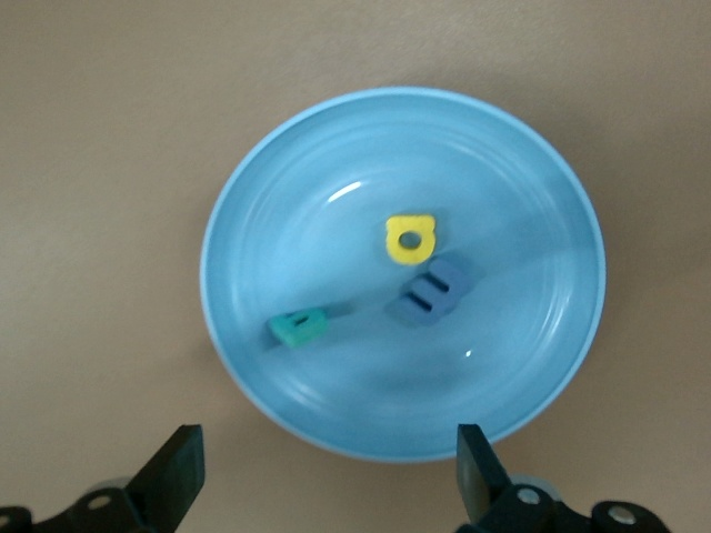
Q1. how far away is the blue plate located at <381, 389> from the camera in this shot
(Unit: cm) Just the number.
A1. 24.9

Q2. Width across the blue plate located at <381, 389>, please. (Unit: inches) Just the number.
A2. 7.6

